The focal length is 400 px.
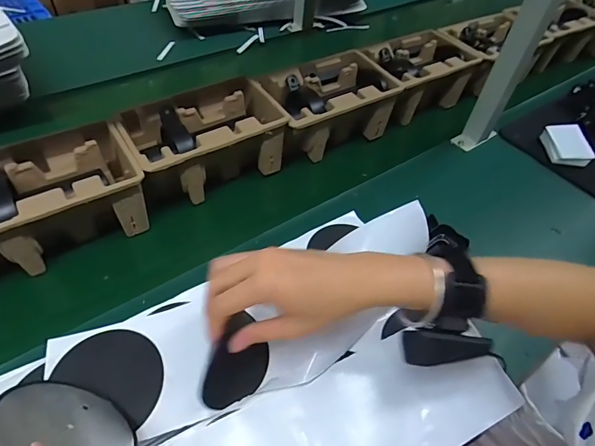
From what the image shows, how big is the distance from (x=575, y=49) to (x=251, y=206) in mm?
962

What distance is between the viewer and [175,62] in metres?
0.904

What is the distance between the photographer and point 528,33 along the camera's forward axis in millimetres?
613

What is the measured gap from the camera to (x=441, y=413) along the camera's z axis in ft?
1.149

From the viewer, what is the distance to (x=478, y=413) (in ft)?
1.146

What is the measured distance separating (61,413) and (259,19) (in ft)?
3.199

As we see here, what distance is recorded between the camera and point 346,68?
714 mm

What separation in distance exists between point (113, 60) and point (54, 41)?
0.149 meters

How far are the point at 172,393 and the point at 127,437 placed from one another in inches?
1.84

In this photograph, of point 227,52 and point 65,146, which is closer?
point 65,146

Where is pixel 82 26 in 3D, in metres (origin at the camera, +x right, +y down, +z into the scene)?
(-0.549, -0.504, 1.020)

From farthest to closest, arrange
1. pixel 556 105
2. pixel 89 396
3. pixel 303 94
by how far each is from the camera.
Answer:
1. pixel 556 105
2. pixel 303 94
3. pixel 89 396

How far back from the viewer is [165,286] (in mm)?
506

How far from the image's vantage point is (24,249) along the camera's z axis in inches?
18.85

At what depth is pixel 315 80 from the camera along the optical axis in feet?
2.257

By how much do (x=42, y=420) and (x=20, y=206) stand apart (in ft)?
0.899

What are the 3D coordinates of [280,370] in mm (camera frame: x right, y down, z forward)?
(-15, 135, 366)

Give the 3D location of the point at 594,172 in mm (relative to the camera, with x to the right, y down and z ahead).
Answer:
(525, -89, 705)

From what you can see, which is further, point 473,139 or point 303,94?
point 473,139

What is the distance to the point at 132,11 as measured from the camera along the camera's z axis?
1058 mm

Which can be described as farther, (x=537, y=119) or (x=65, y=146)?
(x=537, y=119)

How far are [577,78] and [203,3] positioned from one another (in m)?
0.908

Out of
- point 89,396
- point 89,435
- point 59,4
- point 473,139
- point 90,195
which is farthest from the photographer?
point 59,4
